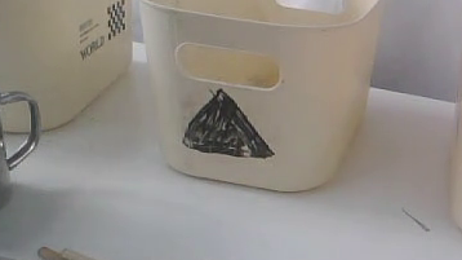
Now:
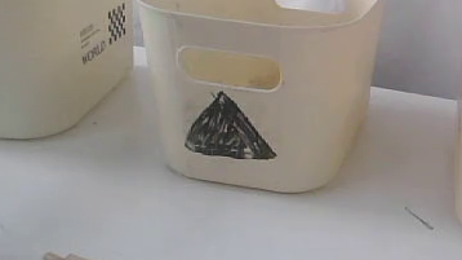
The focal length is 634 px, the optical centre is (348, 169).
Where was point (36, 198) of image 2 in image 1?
[32, 192]
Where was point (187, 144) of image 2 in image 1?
[185, 141]
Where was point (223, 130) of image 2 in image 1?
[221, 127]
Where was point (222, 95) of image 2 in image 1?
[221, 92]
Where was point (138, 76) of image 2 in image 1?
[137, 72]
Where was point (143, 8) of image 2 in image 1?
[143, 4]
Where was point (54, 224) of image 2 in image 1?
[50, 219]
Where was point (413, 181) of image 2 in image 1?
[410, 183]
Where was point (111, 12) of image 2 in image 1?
[111, 7]
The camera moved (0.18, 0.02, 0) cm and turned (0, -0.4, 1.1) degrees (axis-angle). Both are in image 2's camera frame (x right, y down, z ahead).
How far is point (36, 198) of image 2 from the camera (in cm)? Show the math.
In image 1: (32, 192)
Lens distortion: small
Without the rotation = (32, 192) rotated by (0, 0.4, -1.1) degrees = (38, 198)
Shift in x = 38 - 36 = 2 px, too small to triangulate
Depth ≈ 50.3 cm
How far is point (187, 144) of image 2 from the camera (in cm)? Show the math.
In image 1: (185, 141)
Lens distortion: small
Without the rotation = (185, 141) rotated by (0, 0.4, -1.1) degrees = (189, 144)
Shift in x = 189 - 187 = 2 px, too small to triangulate
Depth ≈ 51.3 cm
